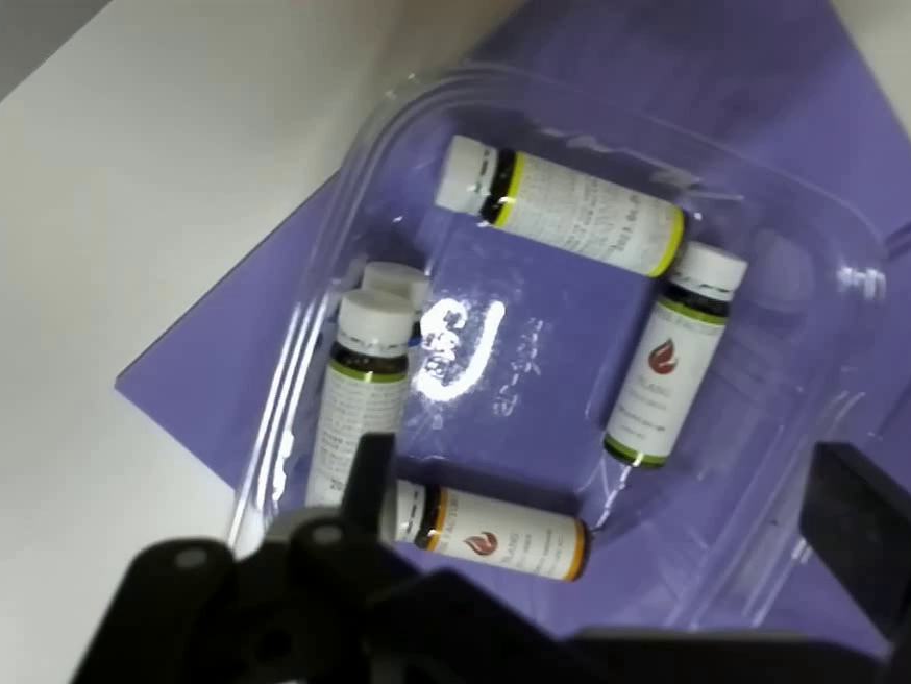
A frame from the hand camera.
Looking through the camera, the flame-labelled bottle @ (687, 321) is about 25.4 cm away.
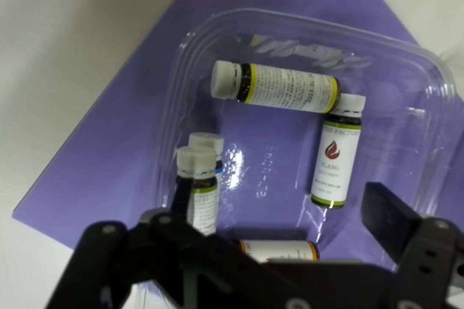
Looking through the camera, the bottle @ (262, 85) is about 18.6 cm away.
